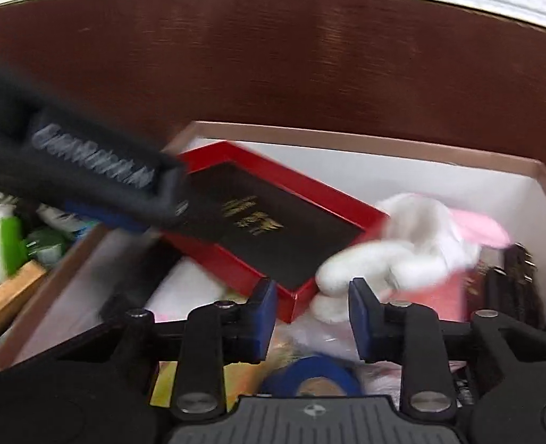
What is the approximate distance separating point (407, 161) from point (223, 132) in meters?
0.16

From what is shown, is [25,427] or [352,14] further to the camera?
[352,14]

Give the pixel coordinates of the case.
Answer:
(272, 225)

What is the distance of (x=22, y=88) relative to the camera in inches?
2.52

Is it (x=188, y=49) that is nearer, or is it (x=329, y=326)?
(x=329, y=326)

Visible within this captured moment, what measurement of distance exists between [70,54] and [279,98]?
22.7 centimetres

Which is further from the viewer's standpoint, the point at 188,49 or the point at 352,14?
the point at 188,49

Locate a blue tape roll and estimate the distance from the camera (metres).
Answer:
[309,379], 0.181 metres

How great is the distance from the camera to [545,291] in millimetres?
227

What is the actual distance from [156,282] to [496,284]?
203 mm

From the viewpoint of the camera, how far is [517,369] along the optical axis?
5.9cm

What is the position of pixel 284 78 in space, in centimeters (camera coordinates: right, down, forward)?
(0.8, -11.6, 30.9)

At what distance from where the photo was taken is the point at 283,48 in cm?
29.6

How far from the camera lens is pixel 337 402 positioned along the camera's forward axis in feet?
0.19

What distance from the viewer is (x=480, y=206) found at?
1.017ft

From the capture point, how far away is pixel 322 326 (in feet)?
0.63

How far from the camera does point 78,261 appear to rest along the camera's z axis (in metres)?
0.21

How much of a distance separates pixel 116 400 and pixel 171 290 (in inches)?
5.80

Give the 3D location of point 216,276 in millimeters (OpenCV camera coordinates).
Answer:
(-29, 28, 202)
